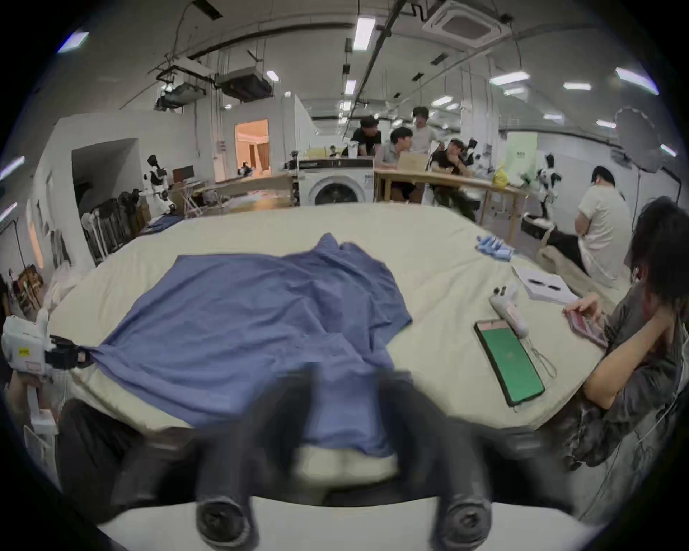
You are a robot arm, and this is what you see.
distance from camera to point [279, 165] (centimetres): 548
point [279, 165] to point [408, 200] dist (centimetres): 501
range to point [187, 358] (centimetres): 24
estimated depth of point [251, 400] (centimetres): 21
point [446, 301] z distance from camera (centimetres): 37
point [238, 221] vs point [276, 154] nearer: point [238, 221]
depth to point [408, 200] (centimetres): 212
